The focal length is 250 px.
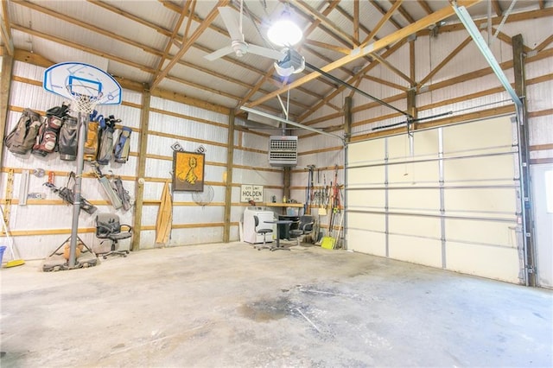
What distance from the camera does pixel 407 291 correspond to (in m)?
3.64

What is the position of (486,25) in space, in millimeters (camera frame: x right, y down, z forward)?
(4106, -3107, 4809)

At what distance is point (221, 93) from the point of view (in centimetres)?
717

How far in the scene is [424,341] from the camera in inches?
90.6

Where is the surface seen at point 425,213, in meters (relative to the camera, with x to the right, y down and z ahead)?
(3.34, 0.67, 5.50)

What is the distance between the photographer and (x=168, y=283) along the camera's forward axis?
12.1ft

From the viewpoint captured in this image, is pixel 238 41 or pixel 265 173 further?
pixel 265 173

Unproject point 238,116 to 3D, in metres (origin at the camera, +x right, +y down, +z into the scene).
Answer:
(-1.22, -2.19, 7.94)

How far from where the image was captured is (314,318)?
2.70 m

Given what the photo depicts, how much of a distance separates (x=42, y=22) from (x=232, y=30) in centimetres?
419

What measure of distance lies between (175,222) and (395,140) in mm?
6097

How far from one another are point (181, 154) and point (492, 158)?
7064mm

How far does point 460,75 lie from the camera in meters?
5.18

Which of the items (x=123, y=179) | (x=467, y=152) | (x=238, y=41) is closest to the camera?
(x=238, y=41)

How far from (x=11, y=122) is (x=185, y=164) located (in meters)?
3.38

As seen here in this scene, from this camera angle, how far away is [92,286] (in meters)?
3.47

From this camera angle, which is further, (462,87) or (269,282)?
(462,87)

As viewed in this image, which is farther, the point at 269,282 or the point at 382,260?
the point at 382,260

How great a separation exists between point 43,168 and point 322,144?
278 inches

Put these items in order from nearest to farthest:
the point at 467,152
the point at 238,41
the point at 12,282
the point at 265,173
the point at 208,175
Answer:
the point at 238,41, the point at 12,282, the point at 467,152, the point at 208,175, the point at 265,173

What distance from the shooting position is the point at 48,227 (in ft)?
16.4

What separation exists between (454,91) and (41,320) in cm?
760

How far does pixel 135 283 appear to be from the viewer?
3.63 metres
